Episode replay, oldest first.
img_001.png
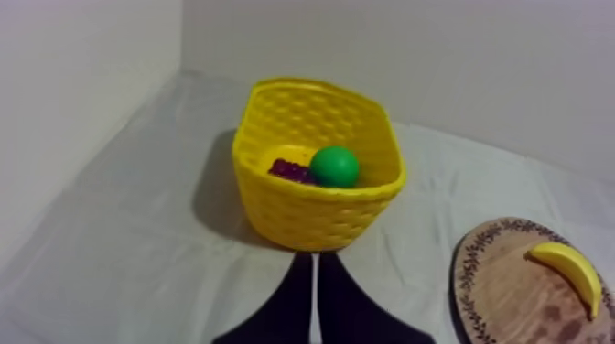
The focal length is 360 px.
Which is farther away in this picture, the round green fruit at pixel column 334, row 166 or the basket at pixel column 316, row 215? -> the round green fruit
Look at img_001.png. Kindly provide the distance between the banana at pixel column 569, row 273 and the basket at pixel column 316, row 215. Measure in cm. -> about 38.1 centimetres
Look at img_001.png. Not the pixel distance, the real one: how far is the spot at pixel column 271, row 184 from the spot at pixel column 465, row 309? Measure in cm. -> about 25.7 centimetres
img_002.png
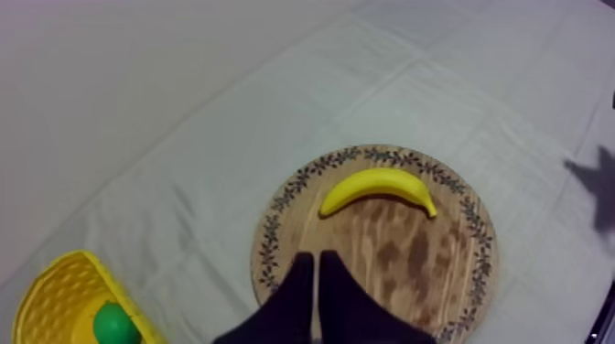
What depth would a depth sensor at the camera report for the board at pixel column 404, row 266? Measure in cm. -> about 40.6 centimetres
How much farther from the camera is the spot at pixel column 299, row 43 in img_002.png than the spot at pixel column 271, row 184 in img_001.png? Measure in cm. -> 31.0 centimetres
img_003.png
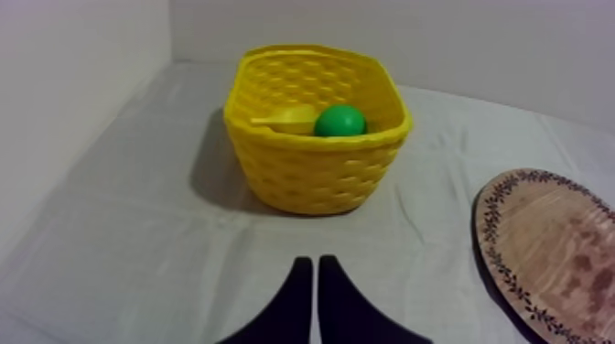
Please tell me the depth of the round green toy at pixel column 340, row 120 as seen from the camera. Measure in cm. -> about 43.3 centimetres
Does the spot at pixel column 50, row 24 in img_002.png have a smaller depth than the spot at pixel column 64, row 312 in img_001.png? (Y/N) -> N
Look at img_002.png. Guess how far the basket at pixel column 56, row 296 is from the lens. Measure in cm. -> about 38.2 centimetres
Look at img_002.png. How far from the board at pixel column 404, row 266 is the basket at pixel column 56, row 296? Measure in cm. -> about 47.2 centimetres
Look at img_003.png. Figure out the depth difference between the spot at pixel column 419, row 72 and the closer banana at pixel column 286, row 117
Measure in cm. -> about 12.7 centimetres
